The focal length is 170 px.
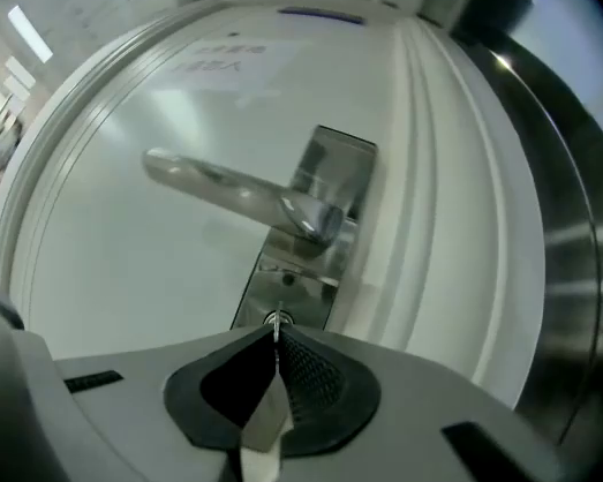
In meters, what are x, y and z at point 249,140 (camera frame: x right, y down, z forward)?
(-0.050, -0.103, 0.157)

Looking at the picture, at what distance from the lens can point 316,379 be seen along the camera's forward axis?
74 mm

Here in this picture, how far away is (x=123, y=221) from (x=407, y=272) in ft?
0.896

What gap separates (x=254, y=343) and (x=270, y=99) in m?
0.243

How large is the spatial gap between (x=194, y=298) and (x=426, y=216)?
0.204 meters

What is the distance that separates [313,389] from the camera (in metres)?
0.075

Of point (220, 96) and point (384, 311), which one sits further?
point (220, 96)

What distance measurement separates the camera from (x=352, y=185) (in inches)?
5.67

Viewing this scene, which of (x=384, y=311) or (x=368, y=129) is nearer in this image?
(x=384, y=311)

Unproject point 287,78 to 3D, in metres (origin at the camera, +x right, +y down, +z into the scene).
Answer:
(-0.012, -0.219, 0.184)

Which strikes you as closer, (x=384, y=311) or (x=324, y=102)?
(x=384, y=311)

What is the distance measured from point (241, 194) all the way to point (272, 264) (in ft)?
0.191

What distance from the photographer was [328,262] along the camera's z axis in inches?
4.86

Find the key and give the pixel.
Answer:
(277, 318)

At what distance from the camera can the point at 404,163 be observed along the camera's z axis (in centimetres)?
15.1

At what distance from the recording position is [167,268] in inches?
4.83

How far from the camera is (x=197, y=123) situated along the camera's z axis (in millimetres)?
161

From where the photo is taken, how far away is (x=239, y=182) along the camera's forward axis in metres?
0.084
